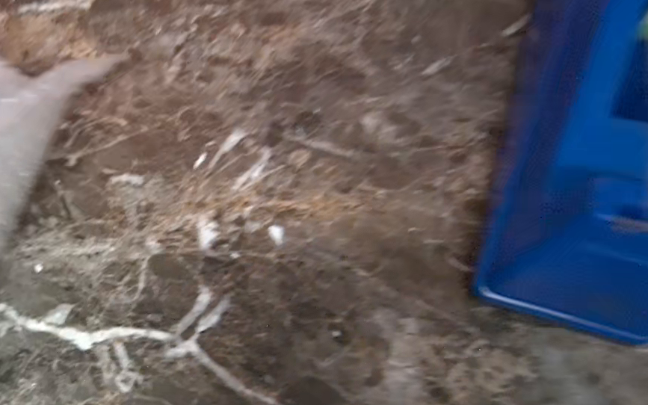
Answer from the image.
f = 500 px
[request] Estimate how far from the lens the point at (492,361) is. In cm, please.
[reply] Around 21.3 cm.
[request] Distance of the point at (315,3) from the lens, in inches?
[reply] Somewhere near 10.9 in.
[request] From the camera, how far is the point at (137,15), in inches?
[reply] Looks like 10.5 in.
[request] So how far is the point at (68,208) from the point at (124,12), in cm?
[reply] approx 10.9 cm
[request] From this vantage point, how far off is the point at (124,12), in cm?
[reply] I'd estimate 26.6 cm.
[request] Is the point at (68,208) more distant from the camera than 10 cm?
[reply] yes
